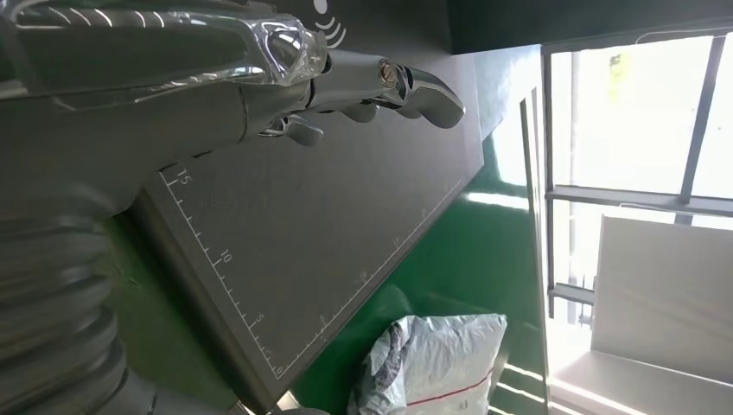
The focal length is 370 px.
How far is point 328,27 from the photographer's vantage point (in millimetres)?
238
